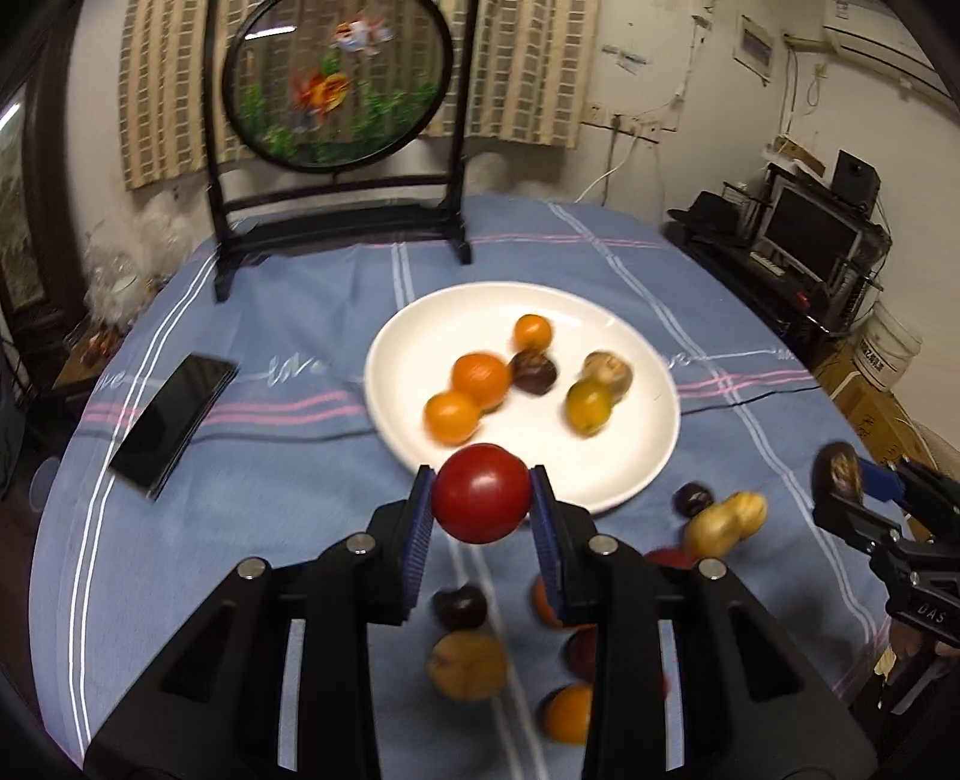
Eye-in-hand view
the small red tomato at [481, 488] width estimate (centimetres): 3
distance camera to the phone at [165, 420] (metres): 0.23
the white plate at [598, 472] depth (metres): 0.26
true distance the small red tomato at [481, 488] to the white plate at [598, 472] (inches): 7
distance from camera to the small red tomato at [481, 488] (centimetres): 10
